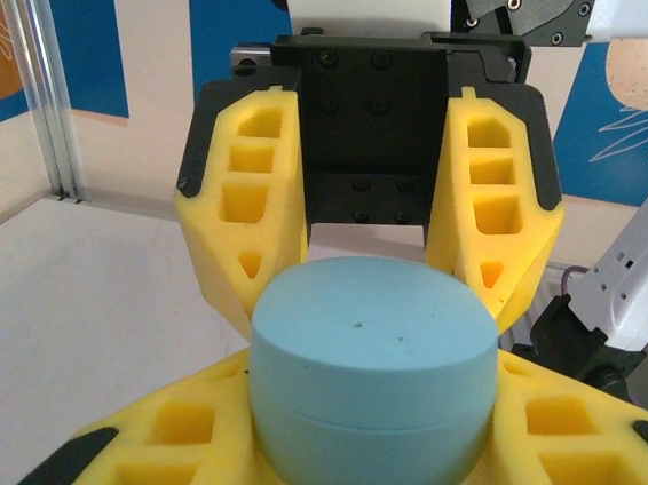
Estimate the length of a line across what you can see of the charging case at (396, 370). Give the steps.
Real span ~ 3.6 cm
Opposite edges: (249, 370), (497, 370)
Span in pixels = 497 - 249 = 248 px
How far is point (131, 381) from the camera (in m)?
0.456
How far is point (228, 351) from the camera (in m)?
0.504
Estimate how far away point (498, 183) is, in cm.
11.2
